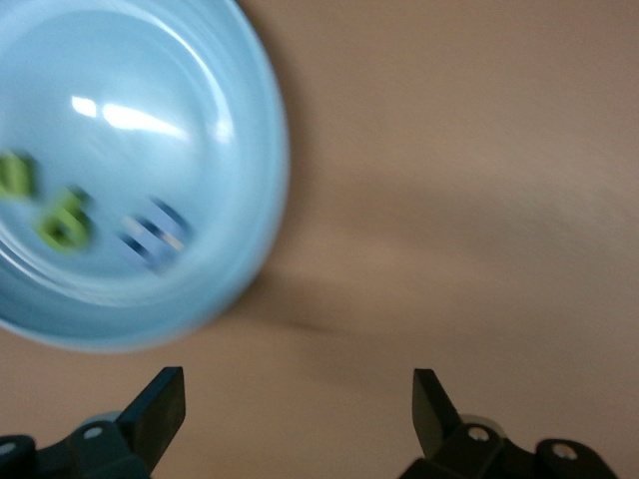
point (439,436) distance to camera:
11.5 centimetres.
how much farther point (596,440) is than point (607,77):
4.2 centimetres.
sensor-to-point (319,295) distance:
21.4 centimetres.
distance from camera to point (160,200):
20.0 centimetres.
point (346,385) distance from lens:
22.5 centimetres.
